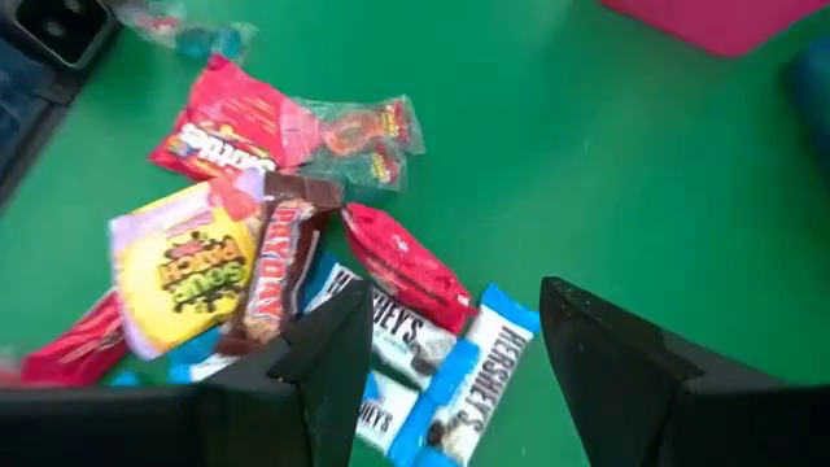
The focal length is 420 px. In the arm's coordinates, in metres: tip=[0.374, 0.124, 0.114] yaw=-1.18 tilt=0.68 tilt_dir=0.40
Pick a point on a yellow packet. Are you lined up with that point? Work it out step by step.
Yellow packet: at (177, 265)
Where the gripper would land if it went straight down: (436, 337)
Error right in the picture ≈ -0.127 m
Error up in the picture ≈ 0.033 m
Picture right, in the arm's axes = (cos(yaw), sin(yaw)) = (cos(-1.18), sin(-1.18)) = (0.381, -0.925)
Picture up, in the arm's axes = (-sin(yaw), cos(yaw)) = (0.925, 0.381)
Move = error right · picture right + error up · picture up = -0.127 · (0.381, -0.925) + 0.033 · (0.925, 0.381) = (-0.018, 0.130) m
Goal = tip + move = (0.374, 0.124) + (-0.018, 0.130) = (0.356, 0.254) m
Length of the move = √((-0.018)² + 0.130²) = 0.131 m
Lined up (within 0.02 m)? 0.131 ≥ 0.02, so no
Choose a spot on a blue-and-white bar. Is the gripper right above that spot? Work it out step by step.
Blue-and-white bar: at (476, 370)
Where the gripper would land if it went straight down: (436, 337)
Error right in the picture ≈ 0.020 m
Error up in the picture ≈ -0.015 m
Picture right, in the arm's axes = (cos(yaw), sin(yaw)) = (cos(-1.18), sin(-1.18)) = (0.381, -0.925)
Picture up, in the arm's axes = (-sin(yaw), cos(yaw)) = (0.925, 0.381)
Move = error right · picture right + error up · picture up = 0.020 · (0.381, -0.925) + (-0.015) · (0.925, 0.381) = (-0.006, -0.024) m
Goal = tip + move = (0.374, 0.124) + (-0.006, -0.024) = (0.368, 0.100) m
Length of the move = √((-0.006)² + (-0.024)²) = 0.025 m
Lined up (within 0.02 m)? 0.025 ≥ 0.02, so no
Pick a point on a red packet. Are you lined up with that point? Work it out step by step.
Red packet: at (217, 134)
Where the gripper would land if it went straight down: (436, 337)
Error right in the picture ≈ -0.121 m
Error up in the picture ≈ 0.108 m
Picture right, in the arm's axes = (cos(yaw), sin(yaw)) = (cos(-1.18), sin(-1.18)) = (0.381, -0.925)
Picture up, in the arm's axes = (-sin(yaw), cos(yaw)) = (0.925, 0.381)
Move = error right · picture right + error up · picture up = -0.121 · (0.381, -0.925) + 0.108 · (0.925, 0.381) = (0.054, 0.153) m
Goal = tip + move = (0.374, 0.124) + (0.054, 0.153) = (0.428, 0.277) m
Length of the move = √(0.054² + 0.153²) = 0.162 m
Lined up (within 0.02 m)? 0.162 ≥ 0.02, so no
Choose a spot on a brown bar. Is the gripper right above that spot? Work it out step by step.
Brown bar: at (275, 265)
Where the gripper would land if it went straight down: (436, 337)
Error right in the picture ≈ -0.075 m
Error up in the picture ≈ 0.031 m
Picture right, in the arm's axes = (cos(yaw), sin(yaw)) = (cos(-1.18), sin(-1.18)) = (0.381, -0.925)
Picture up, in the arm's axes = (-sin(yaw), cos(yaw)) = (0.925, 0.381)
Move = error right · picture right + error up · picture up = -0.075 · (0.381, -0.925) + 0.031 · (0.925, 0.381) = (0.000, 0.081) m
Goal = tip + move = (0.374, 0.124) + (0.000, 0.081) = (0.374, 0.205) m
Length of the move = √(0.000² + 0.081²) = 0.081 m
Lined up (within 0.02 m)? 0.081 ≥ 0.02, so no
